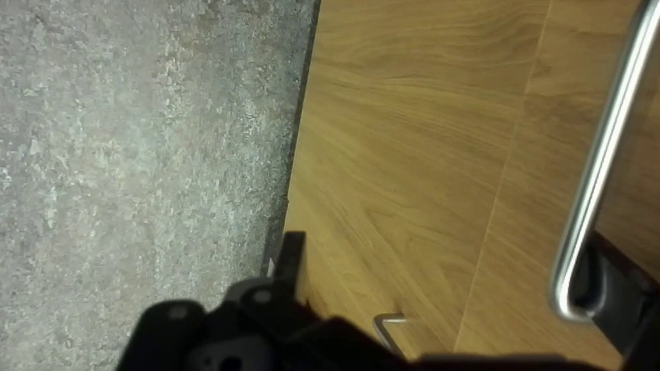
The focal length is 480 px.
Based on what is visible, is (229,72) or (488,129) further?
(229,72)

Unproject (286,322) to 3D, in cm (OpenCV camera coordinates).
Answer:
(-1.0, 3.0, 10.5)

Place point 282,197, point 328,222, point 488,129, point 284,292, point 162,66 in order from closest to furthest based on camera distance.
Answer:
point 284,292
point 488,129
point 328,222
point 162,66
point 282,197

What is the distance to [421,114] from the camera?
40.9 cm

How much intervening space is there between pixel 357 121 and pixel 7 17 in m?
0.580

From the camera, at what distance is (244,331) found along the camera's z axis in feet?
0.364

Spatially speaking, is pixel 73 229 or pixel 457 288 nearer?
pixel 457 288

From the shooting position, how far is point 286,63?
0.875 metres

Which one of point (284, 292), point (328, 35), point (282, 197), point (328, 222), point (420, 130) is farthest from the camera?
point (282, 197)

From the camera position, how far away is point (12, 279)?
33.99 inches

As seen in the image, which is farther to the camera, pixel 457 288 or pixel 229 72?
pixel 229 72

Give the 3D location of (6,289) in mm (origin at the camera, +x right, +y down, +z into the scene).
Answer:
(-573, 185, 866)

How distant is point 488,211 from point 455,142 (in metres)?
0.072

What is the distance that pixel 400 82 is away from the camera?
45.7cm

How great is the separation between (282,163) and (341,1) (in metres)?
0.357

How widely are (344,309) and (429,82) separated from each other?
0.252 m

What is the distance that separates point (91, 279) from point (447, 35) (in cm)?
80.1

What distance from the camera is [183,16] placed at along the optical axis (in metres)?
0.806

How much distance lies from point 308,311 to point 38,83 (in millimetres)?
834

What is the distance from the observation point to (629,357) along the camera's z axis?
87 millimetres

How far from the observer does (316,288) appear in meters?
0.609

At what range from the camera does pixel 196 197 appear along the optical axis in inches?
35.74

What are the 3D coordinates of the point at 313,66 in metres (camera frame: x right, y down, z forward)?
(-0.026, -0.190, 0.768)
